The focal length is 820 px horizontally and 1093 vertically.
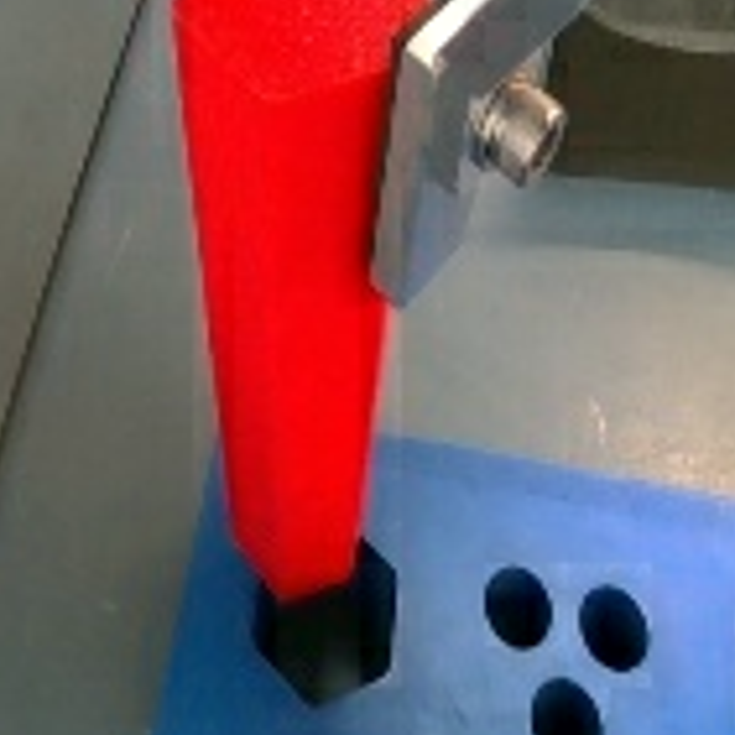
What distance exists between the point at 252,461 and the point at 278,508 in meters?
0.01

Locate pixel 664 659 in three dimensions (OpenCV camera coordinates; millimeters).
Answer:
(81, 60, 238)

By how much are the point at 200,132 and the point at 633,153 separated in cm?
29.8

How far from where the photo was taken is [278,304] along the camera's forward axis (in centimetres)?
13.4

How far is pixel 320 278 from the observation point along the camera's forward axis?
13.3 centimetres

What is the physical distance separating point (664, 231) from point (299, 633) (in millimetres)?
215

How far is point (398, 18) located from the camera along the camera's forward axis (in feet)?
0.37

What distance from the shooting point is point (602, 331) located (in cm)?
35.2

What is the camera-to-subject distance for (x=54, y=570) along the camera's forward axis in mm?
291

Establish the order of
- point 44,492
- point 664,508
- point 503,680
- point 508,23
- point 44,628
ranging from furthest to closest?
point 44,492 → point 44,628 → point 664,508 → point 503,680 → point 508,23

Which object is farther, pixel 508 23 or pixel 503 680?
pixel 503 680

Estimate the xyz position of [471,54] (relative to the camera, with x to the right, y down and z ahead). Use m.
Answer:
(0.013, -0.031, 0.107)

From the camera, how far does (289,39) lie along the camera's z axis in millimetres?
111

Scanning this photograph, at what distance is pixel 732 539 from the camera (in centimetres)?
25.6

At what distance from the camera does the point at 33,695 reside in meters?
0.27

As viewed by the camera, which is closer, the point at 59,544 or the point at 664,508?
the point at 664,508

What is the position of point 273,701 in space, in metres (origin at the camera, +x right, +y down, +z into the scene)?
(-0.026, 0.069, 0.226)

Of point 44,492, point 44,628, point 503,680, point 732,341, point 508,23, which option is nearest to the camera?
point 508,23

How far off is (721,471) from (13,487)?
269 millimetres

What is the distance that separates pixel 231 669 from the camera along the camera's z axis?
229 mm

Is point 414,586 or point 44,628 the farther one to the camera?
point 44,628

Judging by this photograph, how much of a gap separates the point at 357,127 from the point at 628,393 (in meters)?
0.25

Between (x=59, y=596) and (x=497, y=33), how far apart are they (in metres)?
0.24
